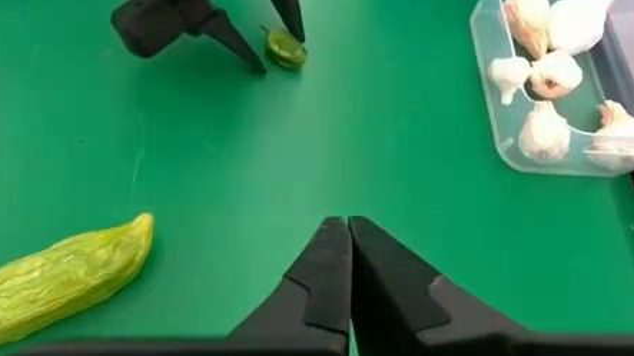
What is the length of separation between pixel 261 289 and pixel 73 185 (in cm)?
15.8

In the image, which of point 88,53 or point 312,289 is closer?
point 312,289

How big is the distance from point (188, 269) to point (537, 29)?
0.377 meters

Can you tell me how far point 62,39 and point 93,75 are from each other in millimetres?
47

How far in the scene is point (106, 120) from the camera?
1.174 ft

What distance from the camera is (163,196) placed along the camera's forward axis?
342 millimetres

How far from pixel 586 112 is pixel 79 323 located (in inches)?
18.14

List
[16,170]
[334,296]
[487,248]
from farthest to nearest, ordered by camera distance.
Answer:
[487,248]
[16,170]
[334,296]

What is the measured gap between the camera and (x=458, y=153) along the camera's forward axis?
1.330ft

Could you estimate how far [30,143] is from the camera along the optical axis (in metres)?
0.340

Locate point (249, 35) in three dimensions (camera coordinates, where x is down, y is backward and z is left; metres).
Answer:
(-0.131, -0.417, 0.062)

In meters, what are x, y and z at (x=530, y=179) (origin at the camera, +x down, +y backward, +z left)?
(0.001, -0.409, -0.183)

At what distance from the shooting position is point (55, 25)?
385 millimetres

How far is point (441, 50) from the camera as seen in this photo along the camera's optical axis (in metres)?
0.451

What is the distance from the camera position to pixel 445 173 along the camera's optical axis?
1.296 feet

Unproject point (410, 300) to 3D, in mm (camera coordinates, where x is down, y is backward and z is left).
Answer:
(18, -67, -13)

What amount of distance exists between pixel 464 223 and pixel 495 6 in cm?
19.7

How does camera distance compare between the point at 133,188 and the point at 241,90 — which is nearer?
the point at 133,188

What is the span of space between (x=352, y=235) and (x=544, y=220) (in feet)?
1.154

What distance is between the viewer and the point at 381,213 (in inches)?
14.55

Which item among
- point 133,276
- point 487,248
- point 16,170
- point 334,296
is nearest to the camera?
point 334,296

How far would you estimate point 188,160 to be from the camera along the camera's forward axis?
0.357m

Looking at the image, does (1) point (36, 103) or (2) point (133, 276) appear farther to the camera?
(1) point (36, 103)
